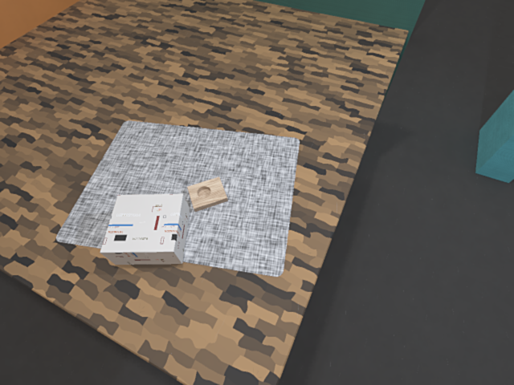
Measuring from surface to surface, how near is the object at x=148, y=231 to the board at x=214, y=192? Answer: 0.7 cm.
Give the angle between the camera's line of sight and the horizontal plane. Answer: 57 degrees.
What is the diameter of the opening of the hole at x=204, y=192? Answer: 2.6 cm.
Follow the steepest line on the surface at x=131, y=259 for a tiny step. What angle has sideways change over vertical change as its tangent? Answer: 0 degrees.
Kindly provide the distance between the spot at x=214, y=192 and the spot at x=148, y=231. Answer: 13.7 cm.
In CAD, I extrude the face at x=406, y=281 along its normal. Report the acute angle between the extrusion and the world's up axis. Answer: 0 degrees.
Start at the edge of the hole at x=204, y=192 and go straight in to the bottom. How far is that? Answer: 1.0 cm.
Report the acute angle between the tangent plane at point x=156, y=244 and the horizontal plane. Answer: 0 degrees.
